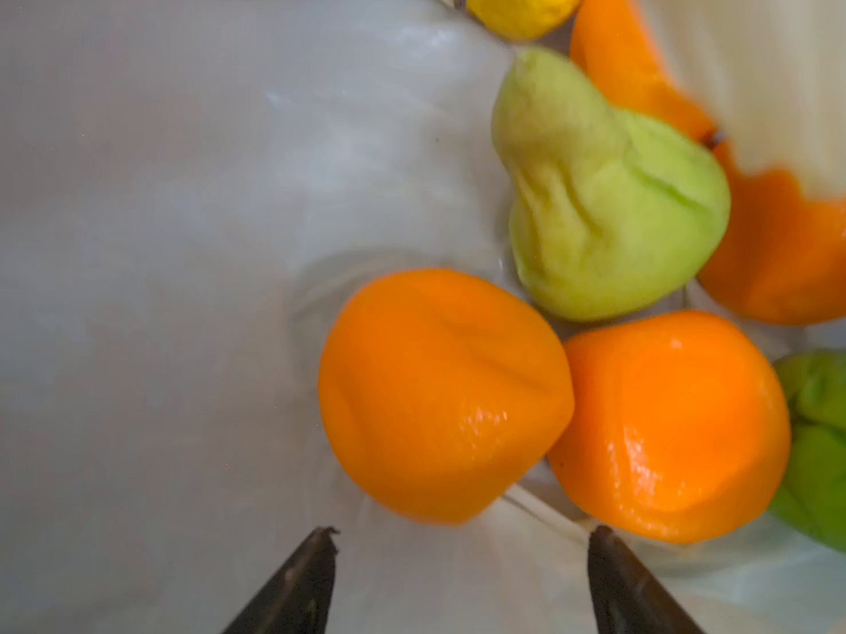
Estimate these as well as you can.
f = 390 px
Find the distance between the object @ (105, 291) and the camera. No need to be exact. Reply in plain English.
From the lens, the object @ (105, 291) is about 15 cm away.
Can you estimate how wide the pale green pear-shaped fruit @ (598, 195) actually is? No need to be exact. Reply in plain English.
The width of the pale green pear-shaped fruit @ (598, 195) is 8 cm.
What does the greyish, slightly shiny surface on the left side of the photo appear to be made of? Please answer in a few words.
Possibly plastic sheeting
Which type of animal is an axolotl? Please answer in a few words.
An amphibian (a salamander)
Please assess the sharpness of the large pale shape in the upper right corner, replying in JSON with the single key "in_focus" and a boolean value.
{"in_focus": false}
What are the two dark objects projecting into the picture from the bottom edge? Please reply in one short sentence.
They appear to be the tips of the gripper's fingers.
